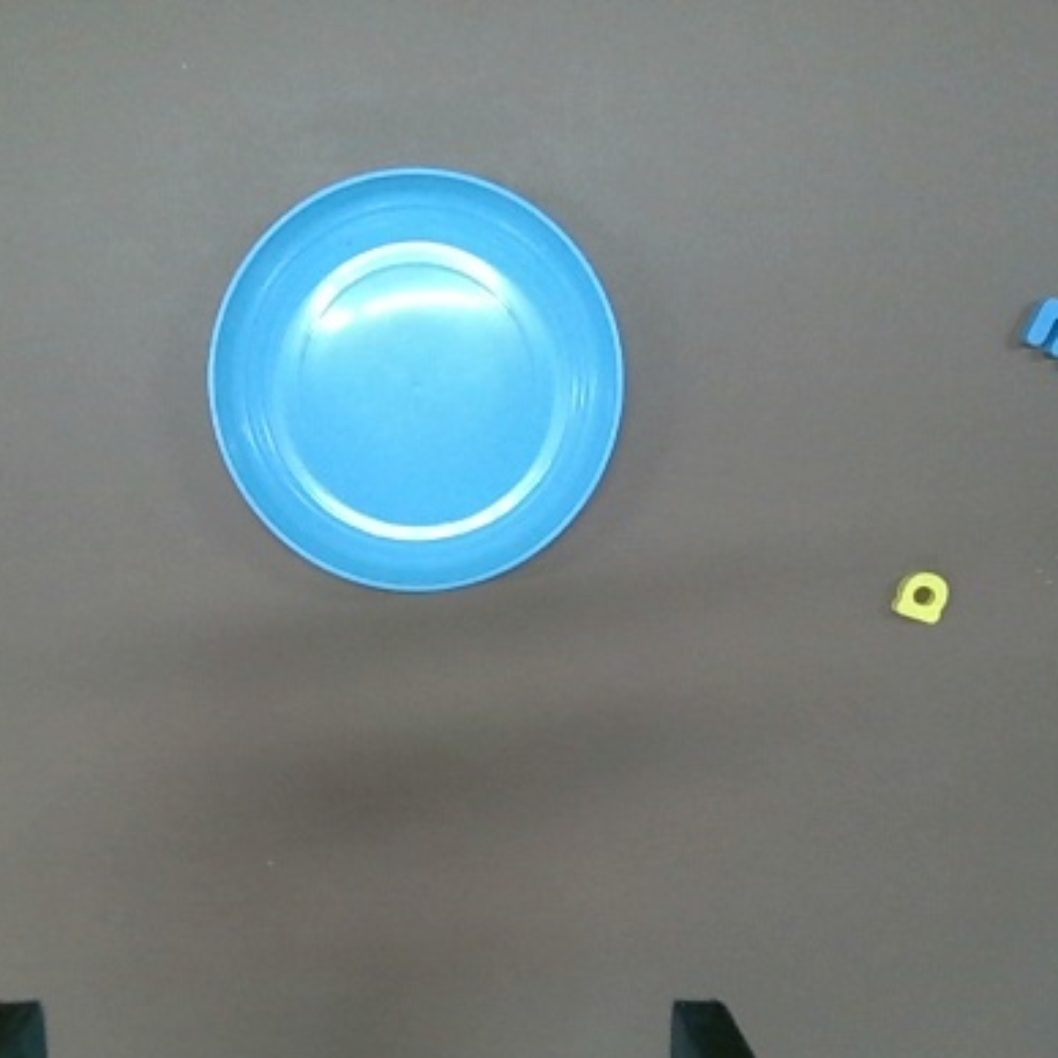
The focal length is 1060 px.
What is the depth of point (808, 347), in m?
0.53
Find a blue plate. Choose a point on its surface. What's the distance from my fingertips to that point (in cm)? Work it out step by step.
Where the fingertips would meet: at (362, 1025), depth ≈ 16.4 cm
Blue plate: at (415, 380), depth ≈ 52.4 cm
Ahead = object depth - fingertip depth = 52.4 - 16.4 = 36.0 cm
Right of the fingertips ≈ 0.4 cm
Down from the fingertips ≈ -18.4 cm
Straight-line distance = √(ahead² + right² + down²) = √(36.0² + 0.4² + (-18.4)²) = 40.4 cm
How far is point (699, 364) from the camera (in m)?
0.53
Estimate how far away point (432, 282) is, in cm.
51.3
